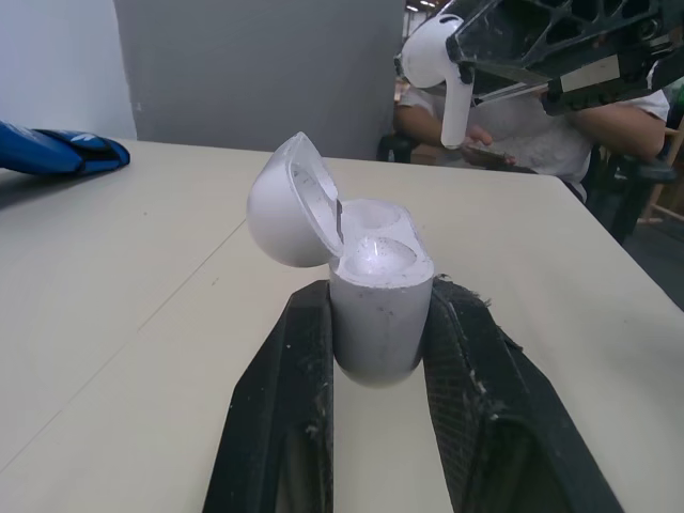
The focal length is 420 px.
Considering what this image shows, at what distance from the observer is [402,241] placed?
86 mm

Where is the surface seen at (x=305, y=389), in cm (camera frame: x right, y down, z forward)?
(-0.6, 2.0, 6.1)

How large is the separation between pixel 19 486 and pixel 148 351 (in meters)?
0.088

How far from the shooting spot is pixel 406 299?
2.97 inches

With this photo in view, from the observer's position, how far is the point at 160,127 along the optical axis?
2.682ft

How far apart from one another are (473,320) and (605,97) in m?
0.121

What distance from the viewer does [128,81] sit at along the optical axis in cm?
79.0

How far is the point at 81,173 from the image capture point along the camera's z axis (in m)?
0.499

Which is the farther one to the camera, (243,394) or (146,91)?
(146,91)

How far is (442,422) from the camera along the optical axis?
0.073 m

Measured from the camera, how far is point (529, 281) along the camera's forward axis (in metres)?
0.342

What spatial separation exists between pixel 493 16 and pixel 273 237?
77 millimetres

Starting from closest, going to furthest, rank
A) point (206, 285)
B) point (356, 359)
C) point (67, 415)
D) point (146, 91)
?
1. point (356, 359)
2. point (67, 415)
3. point (206, 285)
4. point (146, 91)

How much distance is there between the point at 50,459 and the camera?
0.184 m

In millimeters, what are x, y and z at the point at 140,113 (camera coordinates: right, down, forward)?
(-396, -278, 808)

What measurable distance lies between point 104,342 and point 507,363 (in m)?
0.258

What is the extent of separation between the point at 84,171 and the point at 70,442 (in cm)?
40.3

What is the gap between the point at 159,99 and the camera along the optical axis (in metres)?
0.804

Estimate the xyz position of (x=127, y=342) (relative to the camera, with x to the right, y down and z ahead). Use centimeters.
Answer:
(-13.3, 5.3, 25.4)

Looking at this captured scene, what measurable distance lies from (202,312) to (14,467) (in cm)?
12.8

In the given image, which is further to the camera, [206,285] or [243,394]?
[206,285]

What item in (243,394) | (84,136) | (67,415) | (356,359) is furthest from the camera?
(84,136)
